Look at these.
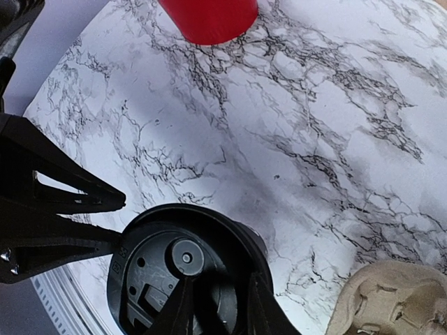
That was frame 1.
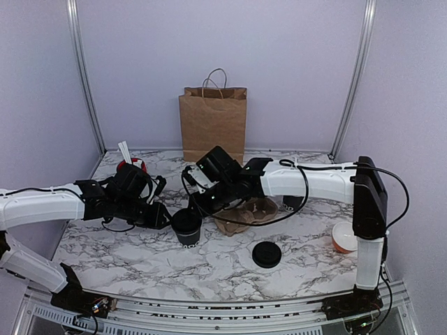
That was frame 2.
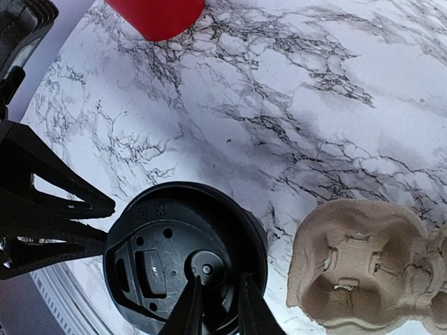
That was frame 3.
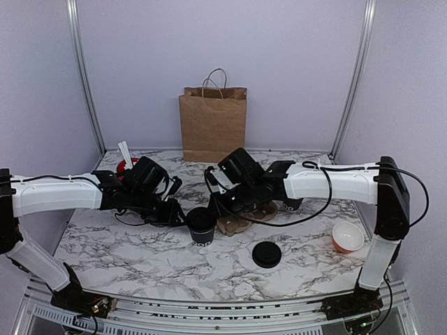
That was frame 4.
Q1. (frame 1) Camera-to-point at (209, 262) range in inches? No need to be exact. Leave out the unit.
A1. 4

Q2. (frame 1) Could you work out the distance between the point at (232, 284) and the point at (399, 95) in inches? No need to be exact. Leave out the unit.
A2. 9

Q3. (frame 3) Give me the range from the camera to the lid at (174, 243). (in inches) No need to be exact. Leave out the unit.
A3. 4

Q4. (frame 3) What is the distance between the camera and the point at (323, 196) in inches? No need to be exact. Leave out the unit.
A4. 8

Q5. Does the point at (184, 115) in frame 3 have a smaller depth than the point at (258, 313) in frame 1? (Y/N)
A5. N

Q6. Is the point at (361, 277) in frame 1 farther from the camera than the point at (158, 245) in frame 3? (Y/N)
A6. Y

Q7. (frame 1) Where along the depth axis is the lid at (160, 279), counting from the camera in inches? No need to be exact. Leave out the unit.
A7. 4

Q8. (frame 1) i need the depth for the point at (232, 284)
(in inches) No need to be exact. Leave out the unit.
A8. 3

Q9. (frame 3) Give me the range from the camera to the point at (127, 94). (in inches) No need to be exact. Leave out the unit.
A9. 11

